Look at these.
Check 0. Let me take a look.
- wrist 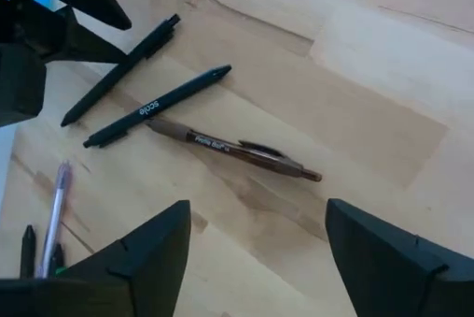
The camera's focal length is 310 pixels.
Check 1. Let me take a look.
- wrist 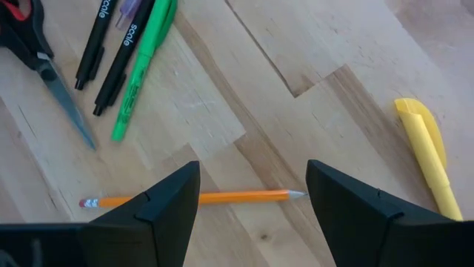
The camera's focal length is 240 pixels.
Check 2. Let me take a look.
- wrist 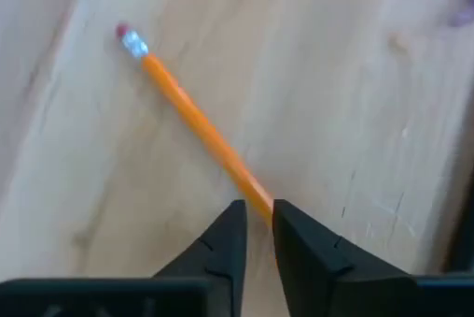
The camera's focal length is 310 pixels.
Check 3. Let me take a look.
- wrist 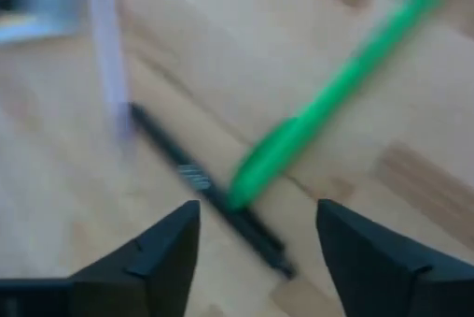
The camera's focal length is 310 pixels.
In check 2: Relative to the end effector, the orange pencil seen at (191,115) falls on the left.
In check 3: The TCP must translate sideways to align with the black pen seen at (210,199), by one inch to the left.
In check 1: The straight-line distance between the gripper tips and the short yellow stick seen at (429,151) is five inches.
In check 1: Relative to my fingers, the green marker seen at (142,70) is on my left.
